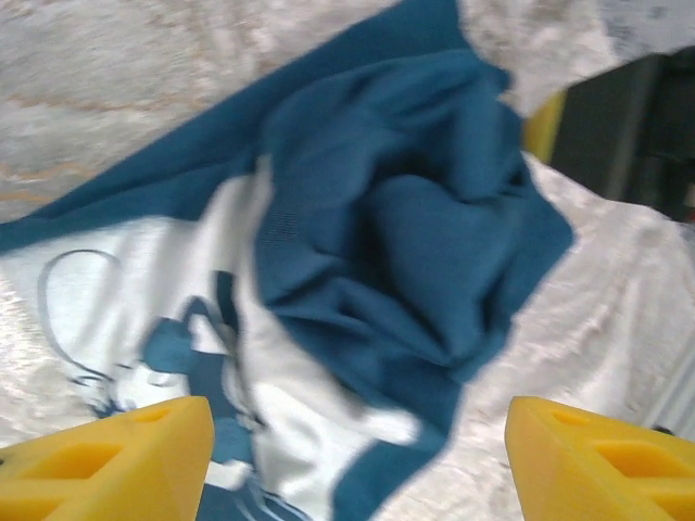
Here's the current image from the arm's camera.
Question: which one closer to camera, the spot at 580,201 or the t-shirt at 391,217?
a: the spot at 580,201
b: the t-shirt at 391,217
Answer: b

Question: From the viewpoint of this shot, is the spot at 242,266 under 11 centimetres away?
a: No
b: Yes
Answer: a

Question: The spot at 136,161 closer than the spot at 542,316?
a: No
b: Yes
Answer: b

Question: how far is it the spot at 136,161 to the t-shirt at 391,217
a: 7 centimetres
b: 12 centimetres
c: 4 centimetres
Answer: b

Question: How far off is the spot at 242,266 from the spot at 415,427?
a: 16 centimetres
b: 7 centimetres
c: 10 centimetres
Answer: c

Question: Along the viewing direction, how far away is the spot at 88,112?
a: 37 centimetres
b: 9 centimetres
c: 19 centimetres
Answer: c

